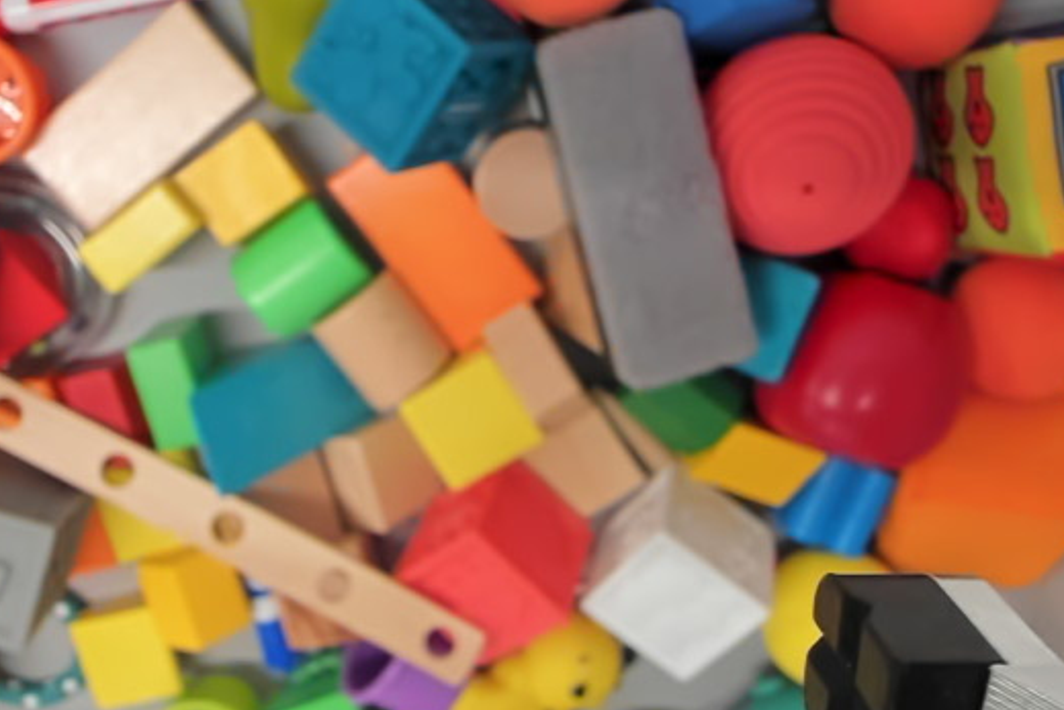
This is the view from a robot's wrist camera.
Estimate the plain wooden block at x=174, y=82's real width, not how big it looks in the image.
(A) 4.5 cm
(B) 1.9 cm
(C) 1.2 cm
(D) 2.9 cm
(A)
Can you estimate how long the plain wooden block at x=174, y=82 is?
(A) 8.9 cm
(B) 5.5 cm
(A)
